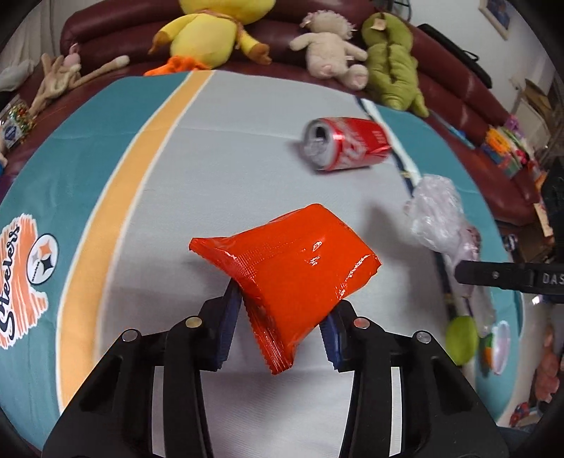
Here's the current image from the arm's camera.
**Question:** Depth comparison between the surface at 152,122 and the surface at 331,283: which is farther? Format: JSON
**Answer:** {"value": "surface at 152,122"}

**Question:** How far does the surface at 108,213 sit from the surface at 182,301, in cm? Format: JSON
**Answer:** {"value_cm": 12}

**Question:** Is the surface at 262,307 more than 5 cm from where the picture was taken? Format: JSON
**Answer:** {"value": true}

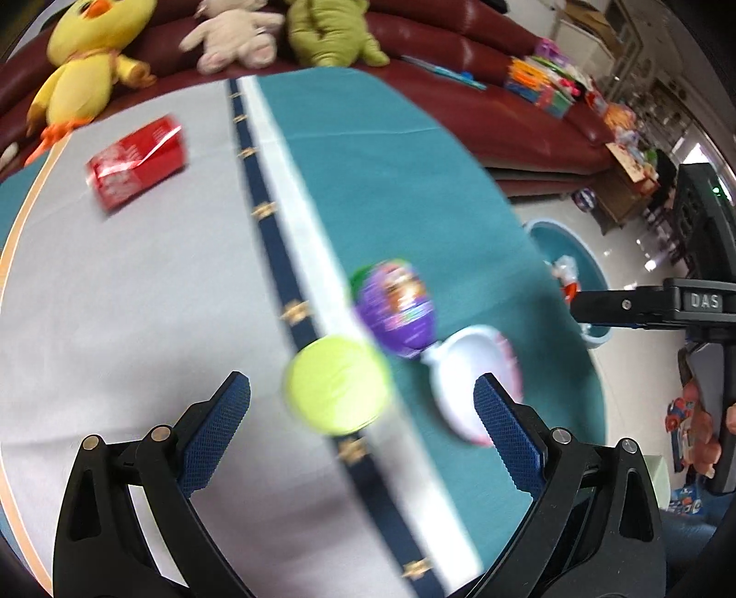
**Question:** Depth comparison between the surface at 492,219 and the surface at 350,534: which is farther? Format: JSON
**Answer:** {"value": "surface at 492,219"}

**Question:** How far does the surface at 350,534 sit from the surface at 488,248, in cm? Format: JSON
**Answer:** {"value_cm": 24}

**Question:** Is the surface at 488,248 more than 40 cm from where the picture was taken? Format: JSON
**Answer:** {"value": false}

